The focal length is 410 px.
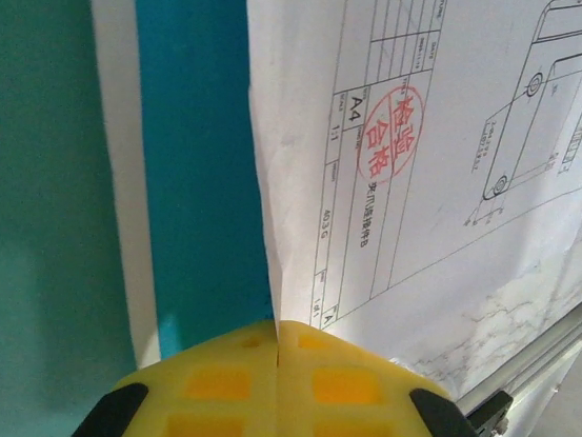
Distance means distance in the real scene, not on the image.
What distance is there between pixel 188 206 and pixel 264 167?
0.69 inches

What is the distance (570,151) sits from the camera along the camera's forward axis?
182mm

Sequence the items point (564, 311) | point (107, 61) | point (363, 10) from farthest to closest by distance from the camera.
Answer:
1. point (564, 311)
2. point (363, 10)
3. point (107, 61)

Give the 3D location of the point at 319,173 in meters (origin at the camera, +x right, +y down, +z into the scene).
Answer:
(0.006, -0.010, 0.094)

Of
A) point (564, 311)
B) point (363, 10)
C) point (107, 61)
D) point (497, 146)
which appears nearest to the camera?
point (107, 61)

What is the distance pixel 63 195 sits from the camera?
6.5 cm

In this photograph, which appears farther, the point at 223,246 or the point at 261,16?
the point at 223,246

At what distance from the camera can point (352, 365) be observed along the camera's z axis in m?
0.071

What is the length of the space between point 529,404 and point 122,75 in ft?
1.751

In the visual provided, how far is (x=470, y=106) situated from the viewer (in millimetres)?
119

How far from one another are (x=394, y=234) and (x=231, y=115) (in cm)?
7.0

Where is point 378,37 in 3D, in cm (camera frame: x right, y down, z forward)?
(1.8, -3.7, 8.5)

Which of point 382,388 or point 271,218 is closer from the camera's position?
point 382,388

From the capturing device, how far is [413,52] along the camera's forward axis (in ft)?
0.307

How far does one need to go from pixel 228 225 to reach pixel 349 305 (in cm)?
5.9

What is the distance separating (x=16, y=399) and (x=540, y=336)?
0.371 meters

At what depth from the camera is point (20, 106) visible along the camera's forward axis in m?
0.055

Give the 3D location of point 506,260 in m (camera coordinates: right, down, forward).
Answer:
(0.103, 0.020, 0.200)

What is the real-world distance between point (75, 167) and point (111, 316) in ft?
0.107

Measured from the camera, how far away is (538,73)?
13.3 cm

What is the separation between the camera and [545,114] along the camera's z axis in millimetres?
151

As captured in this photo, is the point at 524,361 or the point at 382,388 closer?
the point at 382,388

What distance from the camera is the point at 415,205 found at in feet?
0.412
